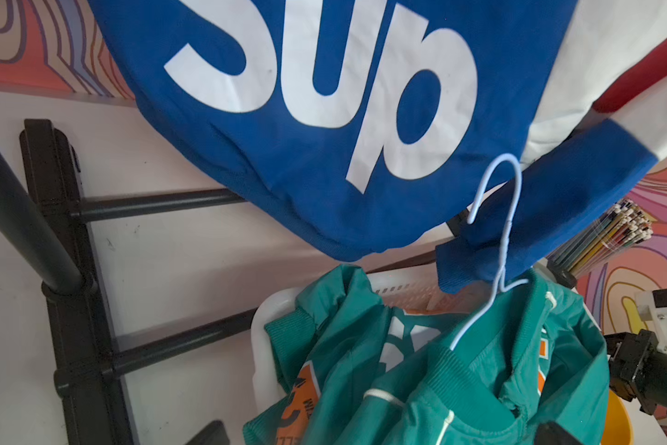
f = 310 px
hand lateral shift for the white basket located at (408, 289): Right by 37 mm.
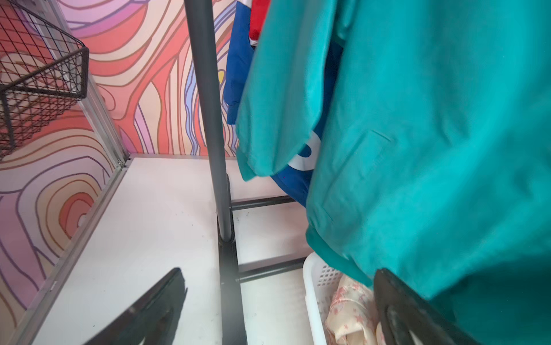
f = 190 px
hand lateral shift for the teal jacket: Right by 127 mm.
